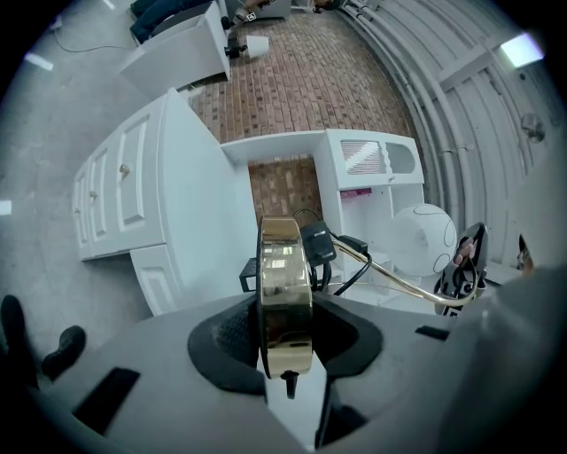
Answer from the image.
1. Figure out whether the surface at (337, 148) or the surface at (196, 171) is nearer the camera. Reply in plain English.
It looks like the surface at (196, 171) is nearer.
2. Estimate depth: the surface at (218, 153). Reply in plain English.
Roughly 20.6 inches.
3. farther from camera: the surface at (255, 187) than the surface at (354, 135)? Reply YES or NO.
YES
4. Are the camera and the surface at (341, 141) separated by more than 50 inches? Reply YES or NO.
NO
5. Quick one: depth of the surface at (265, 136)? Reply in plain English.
Roughly 21.8 inches from the viewpoint.
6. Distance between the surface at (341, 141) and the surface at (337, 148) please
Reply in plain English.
It's about 2.2 inches.
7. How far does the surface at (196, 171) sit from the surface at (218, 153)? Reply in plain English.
9.7 inches
